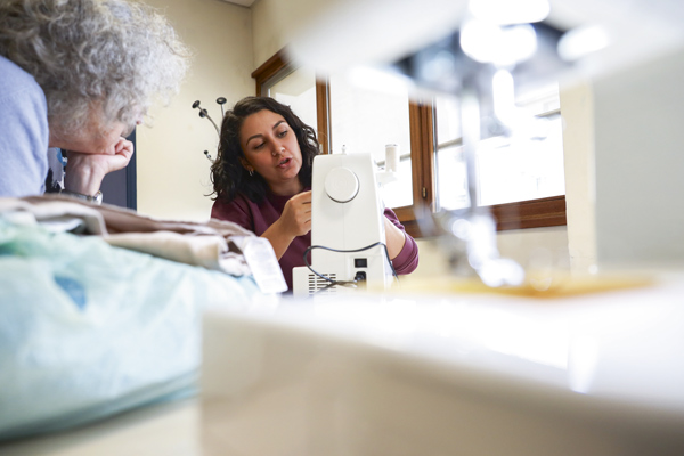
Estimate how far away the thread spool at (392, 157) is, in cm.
95.4
